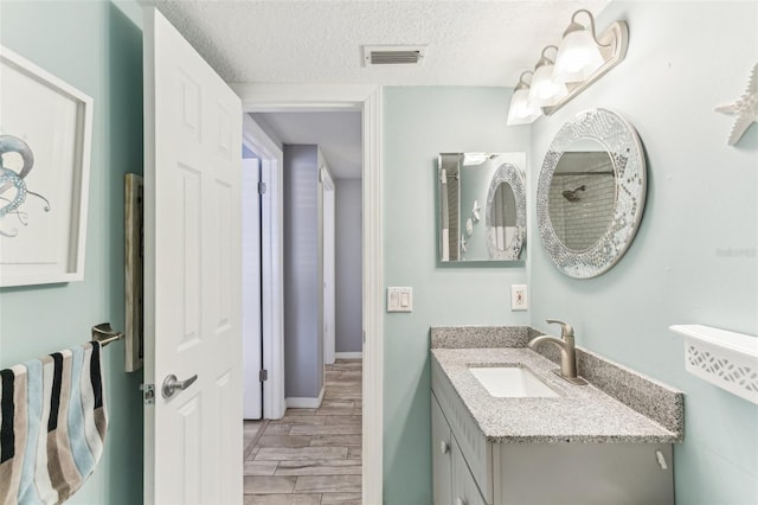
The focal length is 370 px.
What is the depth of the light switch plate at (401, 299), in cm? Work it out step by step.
Edge pixels: (386, 299), (412, 299)
Real size ~ 12.6 cm
Apparent size = 412 - 386 = 26 px
Distance from the camera = focal length * real size / apparent size = 370 * 12.6 / 26 = 179.3 cm
